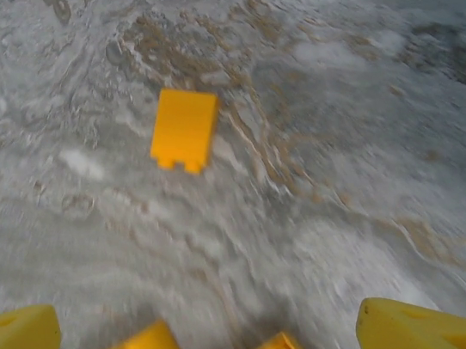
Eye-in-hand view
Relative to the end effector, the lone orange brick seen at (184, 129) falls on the left.
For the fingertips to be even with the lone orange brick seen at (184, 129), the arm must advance 0.110 m.
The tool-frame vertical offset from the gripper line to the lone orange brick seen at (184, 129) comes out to 0.024 m up.
